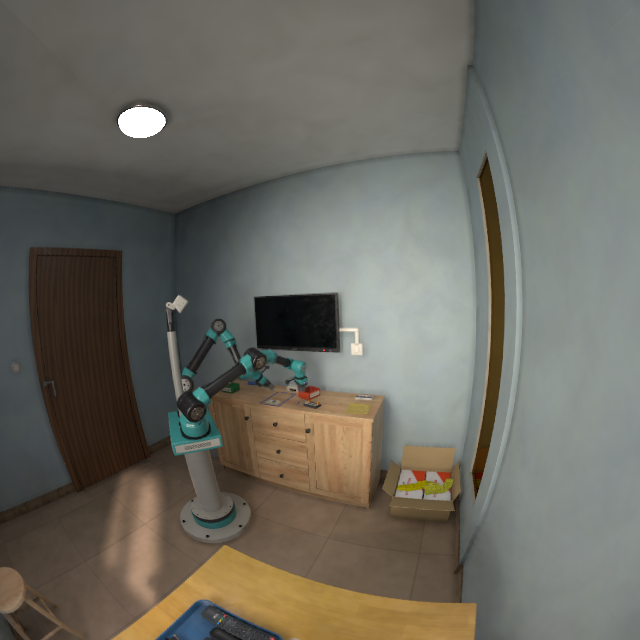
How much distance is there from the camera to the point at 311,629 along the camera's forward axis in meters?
0.363

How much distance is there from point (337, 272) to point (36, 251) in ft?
8.068

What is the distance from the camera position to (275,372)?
2.313m

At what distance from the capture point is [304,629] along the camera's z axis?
0.363m

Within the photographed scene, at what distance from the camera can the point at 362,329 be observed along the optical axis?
1.979 meters

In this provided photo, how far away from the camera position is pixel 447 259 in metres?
1.693

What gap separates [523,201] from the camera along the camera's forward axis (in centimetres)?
67.1

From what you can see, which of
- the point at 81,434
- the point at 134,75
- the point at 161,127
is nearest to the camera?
the point at 134,75

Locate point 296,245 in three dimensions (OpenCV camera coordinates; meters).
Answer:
(-0.187, -0.593, 2.118)

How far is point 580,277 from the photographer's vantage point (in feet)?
1.287

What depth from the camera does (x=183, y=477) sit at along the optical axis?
1.988 metres

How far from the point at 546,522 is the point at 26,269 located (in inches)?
121.13

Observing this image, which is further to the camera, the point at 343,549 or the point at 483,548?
the point at 343,549

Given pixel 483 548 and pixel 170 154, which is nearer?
pixel 483 548

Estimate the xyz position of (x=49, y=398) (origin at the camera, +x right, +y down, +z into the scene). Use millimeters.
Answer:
(-2155, 625, 1346)

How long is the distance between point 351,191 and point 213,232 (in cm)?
140.0

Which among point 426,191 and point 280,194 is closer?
point 426,191

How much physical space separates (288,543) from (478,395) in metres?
1.543

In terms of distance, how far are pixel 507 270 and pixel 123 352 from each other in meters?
2.893

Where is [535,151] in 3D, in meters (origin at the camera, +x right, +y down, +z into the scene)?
(0.597, -0.467, 0.486)

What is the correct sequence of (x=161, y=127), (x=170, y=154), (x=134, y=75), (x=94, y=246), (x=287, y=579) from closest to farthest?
(x=287, y=579), (x=134, y=75), (x=161, y=127), (x=170, y=154), (x=94, y=246)

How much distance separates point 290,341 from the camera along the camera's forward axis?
7.009ft

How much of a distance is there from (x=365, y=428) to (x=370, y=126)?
73.99 inches
